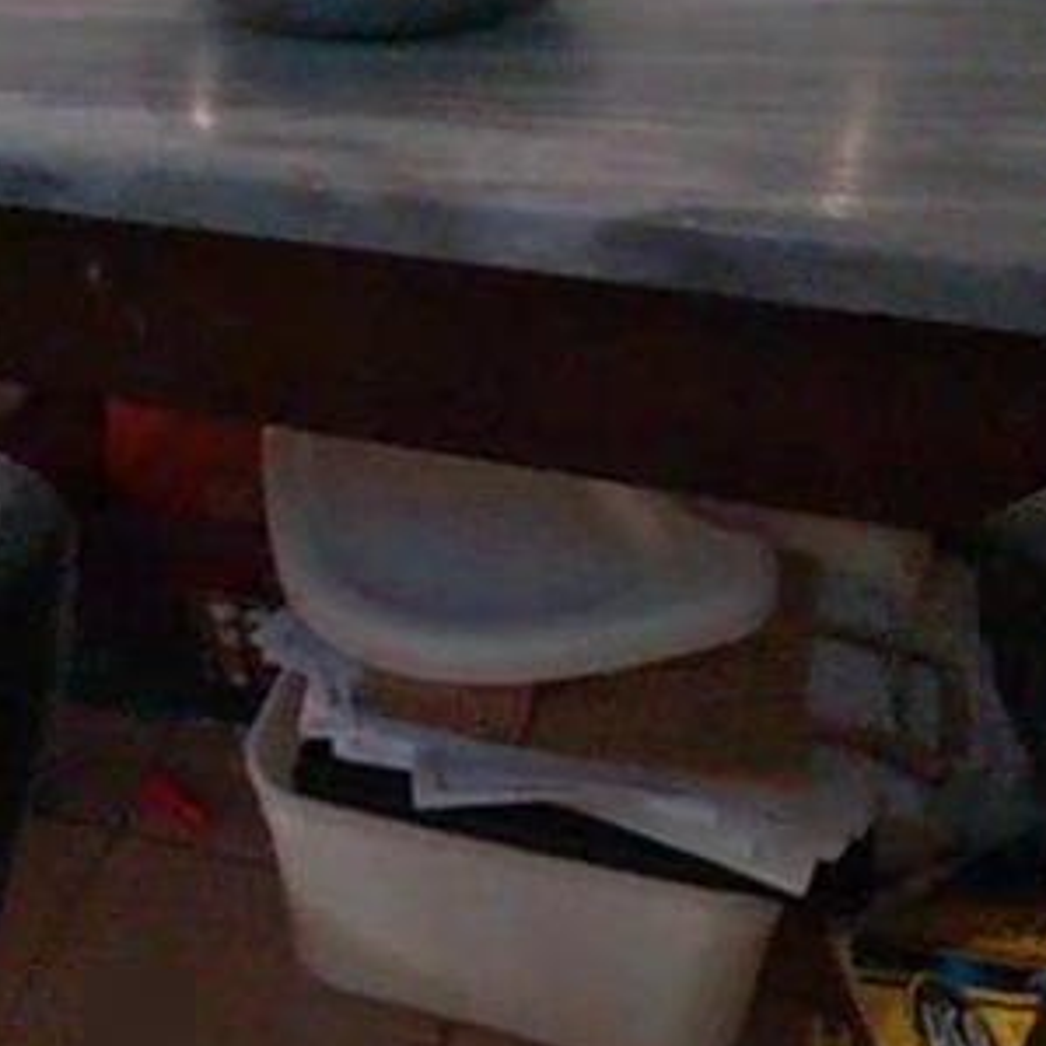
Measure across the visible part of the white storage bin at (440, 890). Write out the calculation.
Physical size ≈ 30.8 cm
Edges: (263, 807), (737, 1030)
Size in pixels = √((737 − 263)² + (1030 − 807)²) = 524 px
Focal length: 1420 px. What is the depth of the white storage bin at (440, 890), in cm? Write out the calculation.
Depth = focal length × physical size ÷ size in pixels = 1420 × 30.8 ÷ 524 = 83.5 cm
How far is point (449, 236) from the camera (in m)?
0.30
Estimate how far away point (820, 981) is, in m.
0.90
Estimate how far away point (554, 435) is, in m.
0.35
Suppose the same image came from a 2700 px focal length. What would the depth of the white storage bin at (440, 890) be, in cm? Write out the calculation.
Depth = focal length × physical size ÷ size in pixels = 2700 × 30.8 ÷ 524 = 158.7 cm
